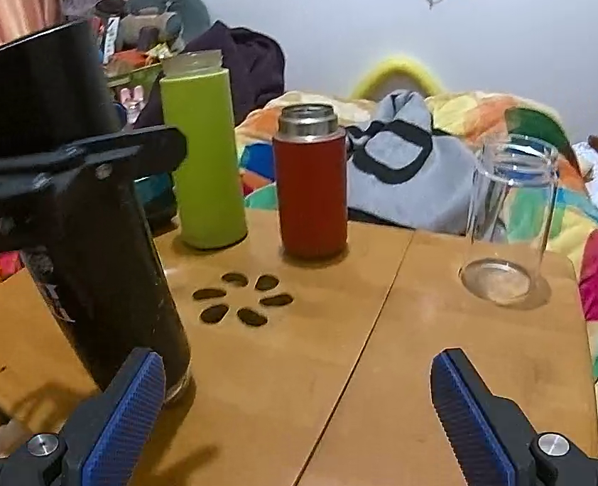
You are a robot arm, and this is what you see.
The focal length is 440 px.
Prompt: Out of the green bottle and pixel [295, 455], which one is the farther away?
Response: The green bottle

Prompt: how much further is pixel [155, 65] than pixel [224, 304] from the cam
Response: Roughly 135.2 cm

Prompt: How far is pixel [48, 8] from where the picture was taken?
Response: Roughly 169.7 cm

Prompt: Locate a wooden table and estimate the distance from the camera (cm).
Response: [375, 378], 25.8 cm

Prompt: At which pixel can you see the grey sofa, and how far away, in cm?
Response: I can't see the grey sofa here.

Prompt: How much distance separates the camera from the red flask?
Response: Roughly 35.4 cm

